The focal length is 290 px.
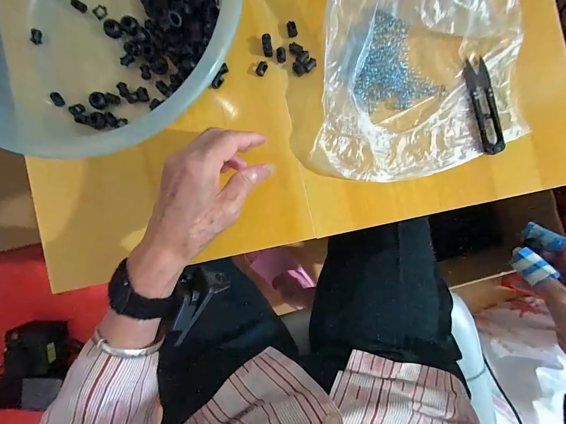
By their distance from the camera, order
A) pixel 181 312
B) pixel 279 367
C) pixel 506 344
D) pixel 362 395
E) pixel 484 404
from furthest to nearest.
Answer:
pixel 506 344 → pixel 484 404 → pixel 279 367 → pixel 362 395 → pixel 181 312

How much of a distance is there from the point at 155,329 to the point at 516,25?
44.7 cm

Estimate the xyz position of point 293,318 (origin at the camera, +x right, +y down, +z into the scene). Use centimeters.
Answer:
(1.6, 16.7, 45.1)

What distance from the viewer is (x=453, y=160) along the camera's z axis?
30.1cm

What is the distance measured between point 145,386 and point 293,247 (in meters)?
0.566

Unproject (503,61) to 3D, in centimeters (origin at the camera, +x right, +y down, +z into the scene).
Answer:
(22.8, -15.5, 29.6)

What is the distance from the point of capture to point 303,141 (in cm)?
31.1

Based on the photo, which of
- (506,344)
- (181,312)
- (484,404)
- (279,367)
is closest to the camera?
(181,312)

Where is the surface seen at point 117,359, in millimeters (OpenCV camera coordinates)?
(-127, 114, 220)

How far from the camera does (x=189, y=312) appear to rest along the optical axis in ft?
0.784

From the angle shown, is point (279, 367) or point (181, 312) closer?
point (181, 312)

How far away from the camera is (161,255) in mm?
219

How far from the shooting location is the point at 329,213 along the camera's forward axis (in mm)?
311

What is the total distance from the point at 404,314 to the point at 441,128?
0.221m

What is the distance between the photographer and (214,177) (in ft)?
0.742

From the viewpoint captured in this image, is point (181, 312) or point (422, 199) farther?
point (422, 199)

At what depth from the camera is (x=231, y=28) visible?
9.06 inches

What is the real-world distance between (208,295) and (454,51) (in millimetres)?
347

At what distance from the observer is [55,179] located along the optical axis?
0.311 meters

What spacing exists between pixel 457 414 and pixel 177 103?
409 millimetres

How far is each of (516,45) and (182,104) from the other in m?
0.333

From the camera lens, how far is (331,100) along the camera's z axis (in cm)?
28.4
